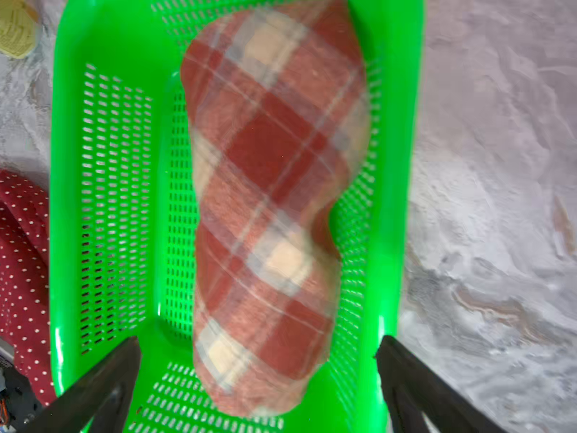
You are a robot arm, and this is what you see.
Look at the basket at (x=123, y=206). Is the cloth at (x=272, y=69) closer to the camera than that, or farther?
closer
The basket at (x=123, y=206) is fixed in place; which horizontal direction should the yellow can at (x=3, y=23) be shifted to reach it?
right
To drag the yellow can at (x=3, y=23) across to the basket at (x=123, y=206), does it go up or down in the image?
down
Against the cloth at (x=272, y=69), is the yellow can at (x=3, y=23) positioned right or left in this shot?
left
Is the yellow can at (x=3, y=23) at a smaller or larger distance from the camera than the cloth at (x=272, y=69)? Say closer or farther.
farther
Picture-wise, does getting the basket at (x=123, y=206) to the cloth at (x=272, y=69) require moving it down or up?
up
